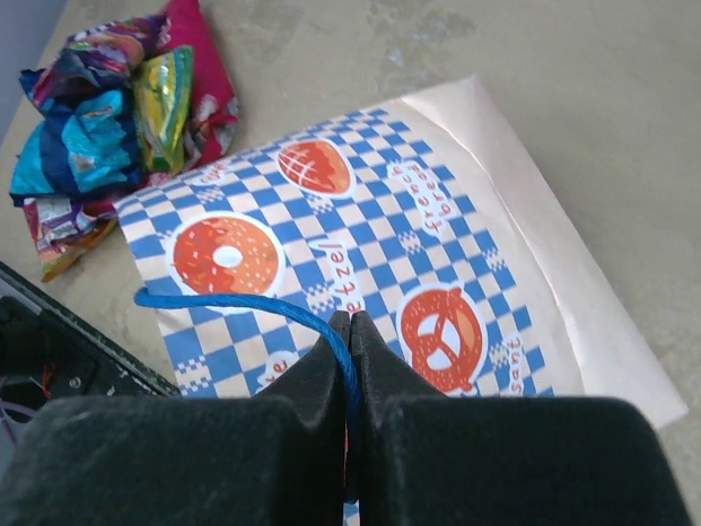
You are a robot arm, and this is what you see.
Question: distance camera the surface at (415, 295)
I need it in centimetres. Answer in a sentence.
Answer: It's 21.4 cm away.

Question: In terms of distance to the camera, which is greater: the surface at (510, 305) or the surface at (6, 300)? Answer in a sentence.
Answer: The surface at (6, 300) is the more distant one.

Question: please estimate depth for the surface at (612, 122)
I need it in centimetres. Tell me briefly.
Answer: Depth: 42.6 cm.

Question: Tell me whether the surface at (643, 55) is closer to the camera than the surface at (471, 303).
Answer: No

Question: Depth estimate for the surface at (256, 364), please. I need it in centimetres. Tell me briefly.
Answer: 17.7 cm, roughly.

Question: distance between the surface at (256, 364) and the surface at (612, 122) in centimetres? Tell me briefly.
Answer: About 42.2 cm apart.

